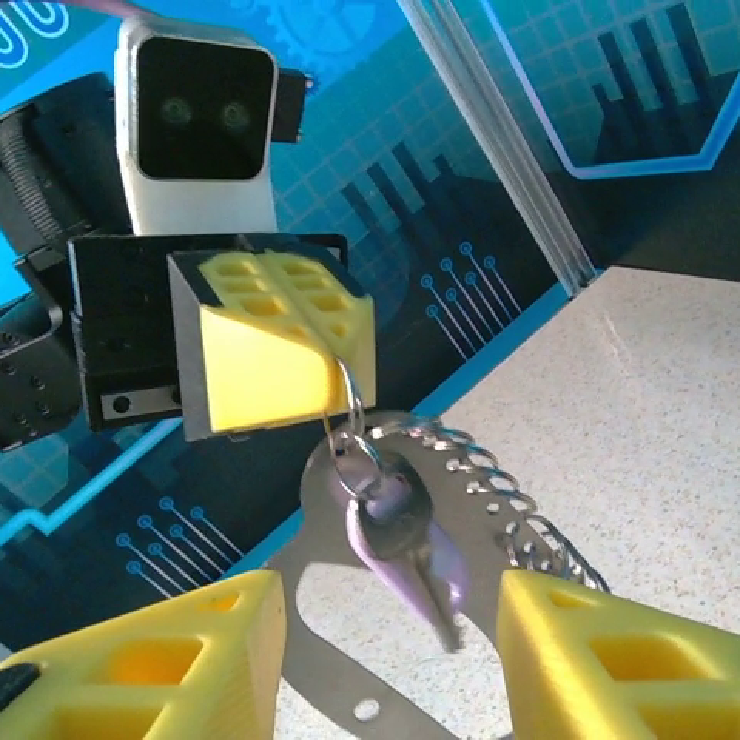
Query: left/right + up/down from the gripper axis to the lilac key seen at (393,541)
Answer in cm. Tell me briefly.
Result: You'd move 0.2 cm right and 3.3 cm down.
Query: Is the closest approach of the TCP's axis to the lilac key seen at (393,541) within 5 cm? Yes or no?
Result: yes
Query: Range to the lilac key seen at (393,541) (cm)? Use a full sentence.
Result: The lilac key seen at (393,541) sits 15.3 cm from the camera.
